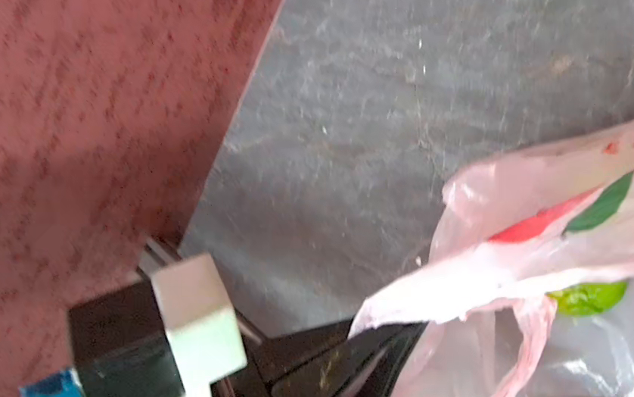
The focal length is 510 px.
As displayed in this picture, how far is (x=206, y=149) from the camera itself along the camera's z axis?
2.533 ft

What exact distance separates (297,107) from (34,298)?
37.5 centimetres

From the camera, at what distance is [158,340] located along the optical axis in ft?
0.560

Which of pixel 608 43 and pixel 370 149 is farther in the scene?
pixel 370 149

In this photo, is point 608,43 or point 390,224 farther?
point 390,224

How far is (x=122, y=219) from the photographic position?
0.736 m

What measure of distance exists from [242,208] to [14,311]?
277 millimetres

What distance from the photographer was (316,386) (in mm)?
230

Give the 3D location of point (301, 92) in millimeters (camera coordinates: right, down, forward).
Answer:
(-14, -120, 626)

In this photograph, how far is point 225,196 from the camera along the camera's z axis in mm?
685

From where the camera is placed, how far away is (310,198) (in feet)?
1.922

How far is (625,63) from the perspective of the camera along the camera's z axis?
37.2 centimetres

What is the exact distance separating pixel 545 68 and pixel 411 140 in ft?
0.489

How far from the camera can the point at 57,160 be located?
66.0 cm

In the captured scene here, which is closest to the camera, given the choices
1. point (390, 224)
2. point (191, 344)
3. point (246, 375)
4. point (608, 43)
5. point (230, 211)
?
point (191, 344)

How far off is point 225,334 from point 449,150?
344mm

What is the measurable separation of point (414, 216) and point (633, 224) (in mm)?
330

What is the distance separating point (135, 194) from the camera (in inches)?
28.86

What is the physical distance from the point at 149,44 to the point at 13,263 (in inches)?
10.80

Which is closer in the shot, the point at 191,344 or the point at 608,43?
the point at 191,344

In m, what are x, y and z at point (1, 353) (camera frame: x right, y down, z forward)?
(-0.350, 0.164, 0.711)

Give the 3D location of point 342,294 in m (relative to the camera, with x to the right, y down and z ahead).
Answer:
(0.030, 0.090, 0.535)

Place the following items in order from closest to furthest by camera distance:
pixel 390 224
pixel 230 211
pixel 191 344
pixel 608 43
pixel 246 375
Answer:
pixel 191 344, pixel 246 375, pixel 608 43, pixel 390 224, pixel 230 211
